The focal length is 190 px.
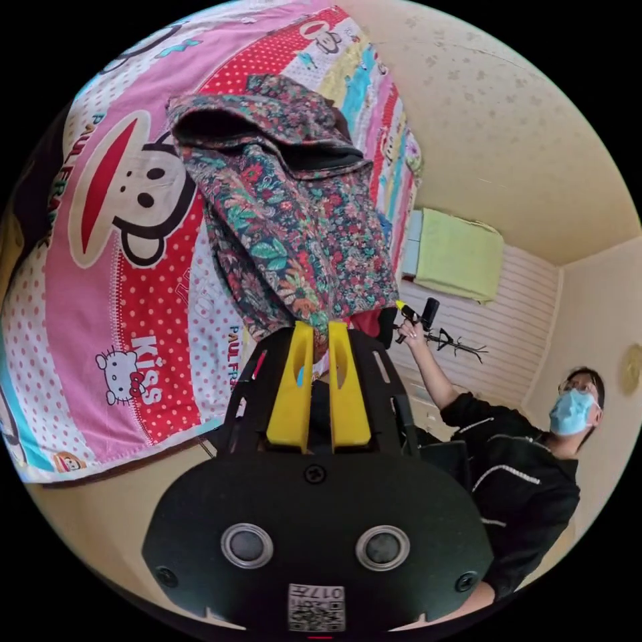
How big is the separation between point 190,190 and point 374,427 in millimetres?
285

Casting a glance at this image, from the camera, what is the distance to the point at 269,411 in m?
0.070

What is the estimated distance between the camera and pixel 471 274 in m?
1.576

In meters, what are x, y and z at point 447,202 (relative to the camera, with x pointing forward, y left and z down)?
(1.354, -1.194, -1.209)

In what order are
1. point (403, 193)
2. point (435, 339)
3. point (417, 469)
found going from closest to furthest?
1. point (417, 469)
2. point (403, 193)
3. point (435, 339)

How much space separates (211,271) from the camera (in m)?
0.230

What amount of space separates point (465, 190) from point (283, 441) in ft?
6.437

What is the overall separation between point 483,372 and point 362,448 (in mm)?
2999

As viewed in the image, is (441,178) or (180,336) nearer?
(180,336)

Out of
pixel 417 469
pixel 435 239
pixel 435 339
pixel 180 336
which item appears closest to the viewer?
pixel 417 469

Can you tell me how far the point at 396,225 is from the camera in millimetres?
888

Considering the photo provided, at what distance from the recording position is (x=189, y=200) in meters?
0.161

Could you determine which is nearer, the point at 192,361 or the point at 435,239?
the point at 192,361

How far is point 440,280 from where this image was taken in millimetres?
1721

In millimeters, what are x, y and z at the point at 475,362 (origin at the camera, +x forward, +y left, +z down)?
(2053, -2065, 455)

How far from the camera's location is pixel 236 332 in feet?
0.978

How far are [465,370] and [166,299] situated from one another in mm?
2964

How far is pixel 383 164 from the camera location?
1.870 ft

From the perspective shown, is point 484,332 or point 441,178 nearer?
point 441,178

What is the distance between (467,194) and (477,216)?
42.3 cm

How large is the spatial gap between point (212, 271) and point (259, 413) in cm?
23.7

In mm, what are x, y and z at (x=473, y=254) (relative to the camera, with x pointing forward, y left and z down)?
(1500, -1552, -763)

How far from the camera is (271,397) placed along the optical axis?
0.075 m
